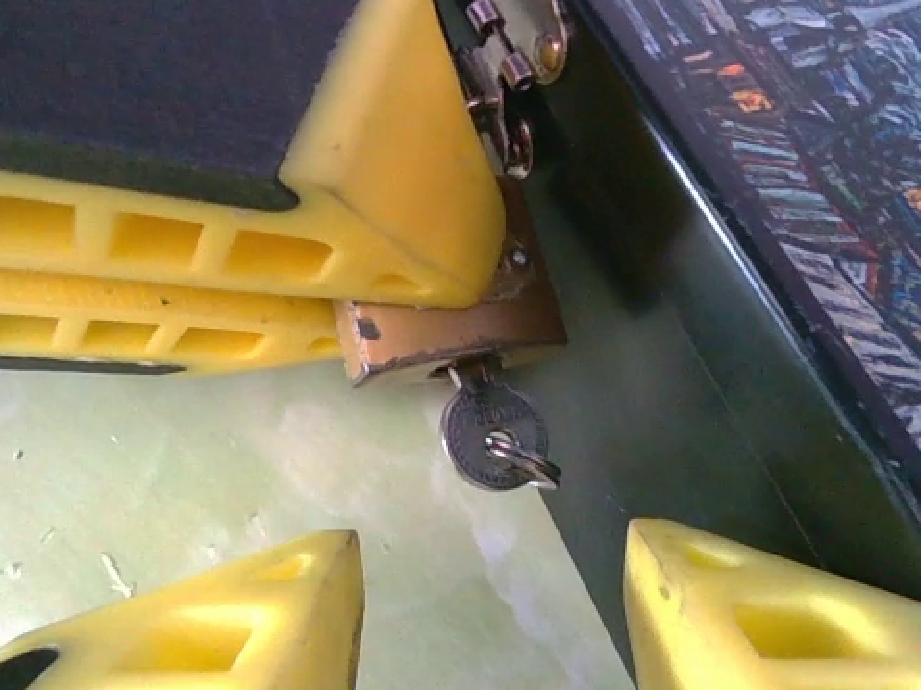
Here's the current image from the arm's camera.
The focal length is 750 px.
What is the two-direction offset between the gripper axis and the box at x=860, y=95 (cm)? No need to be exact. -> right: 5cm, then up: 5cm
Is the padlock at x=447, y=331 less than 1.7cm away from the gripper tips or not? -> no
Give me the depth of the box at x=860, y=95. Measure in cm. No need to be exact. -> 10cm
